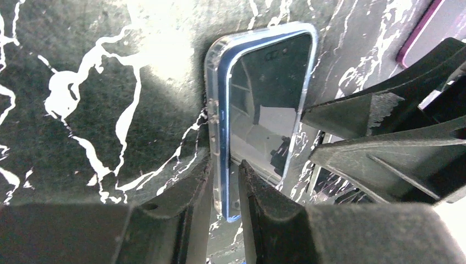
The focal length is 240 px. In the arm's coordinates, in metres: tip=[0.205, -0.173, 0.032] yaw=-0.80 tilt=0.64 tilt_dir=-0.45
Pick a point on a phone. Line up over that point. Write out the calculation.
Phone: at (259, 60)
Spot straight below the gripper: (223, 160)
Error right in the picture: about 0.023 m
Error up in the picture: about 0.060 m
Picture right, in the arm's axes = (cos(yaw), sin(yaw)) = (cos(-0.80), sin(-0.80)) = (0.697, -0.717)
Picture up, in the arm's axes = (-sin(yaw), cos(yaw)) = (0.717, 0.697)
Move = error right * picture right + error up * picture up = 0.023 * (0.697, -0.717) + 0.060 * (0.717, 0.697) = (0.059, 0.025) m
Goal = tip + move = (0.205, -0.173) + (0.059, 0.025) = (0.264, -0.148) m
Length of the move = sqrt(0.059^2 + 0.025^2) = 0.064 m
Already lined up (within 0.02 m)? 0.064 >= 0.02, so no
